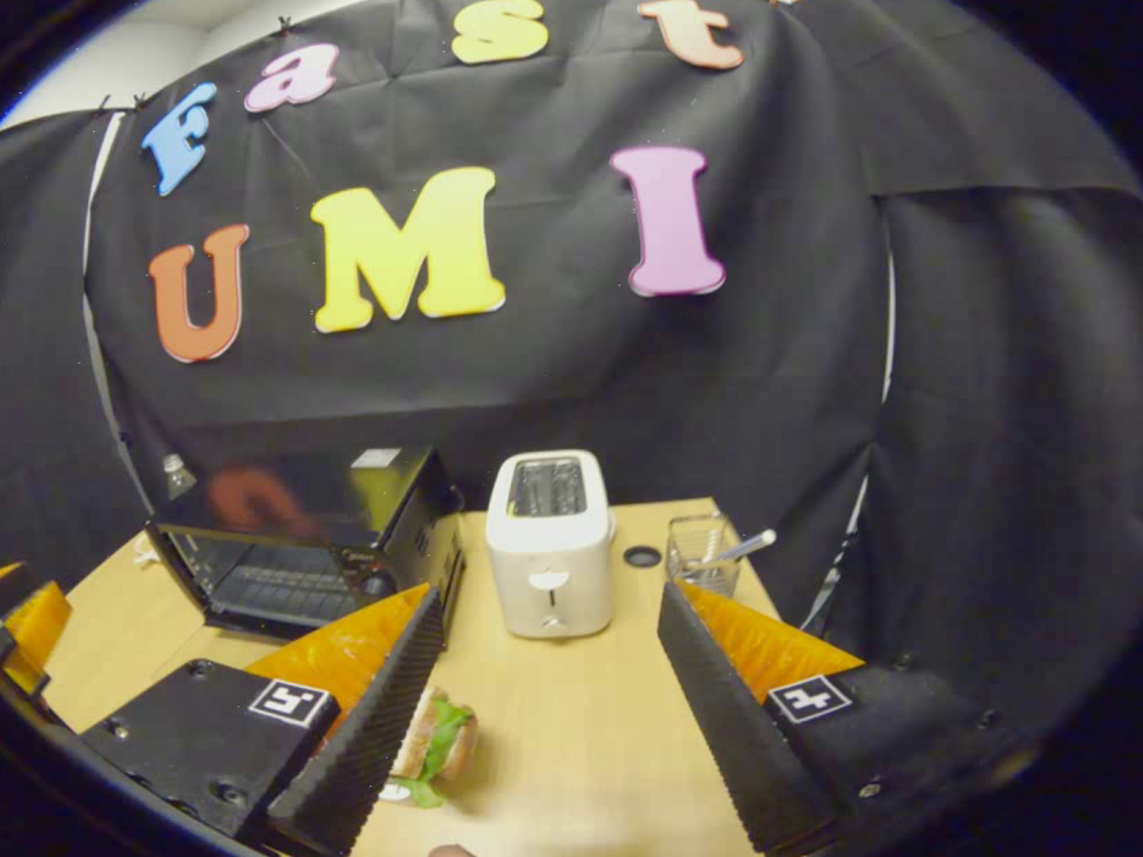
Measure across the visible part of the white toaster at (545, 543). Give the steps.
Physical span ≈ 12.1 cm
Edge pixels: (488, 543), (609, 543)
Span in pixels = 609 - 488 = 121 px
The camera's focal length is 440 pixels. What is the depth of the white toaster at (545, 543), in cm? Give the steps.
Depth = focal length · physical span / span in pixels = 440 · 12.1 / 121 = 44.0 cm
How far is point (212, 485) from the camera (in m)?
0.476
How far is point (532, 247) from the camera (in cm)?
70.2
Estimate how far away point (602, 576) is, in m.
0.440
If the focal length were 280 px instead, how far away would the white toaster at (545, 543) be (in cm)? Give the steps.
Depth = focal length · physical span / span in pixels = 280 · 12.1 / 121 = 28.0 cm
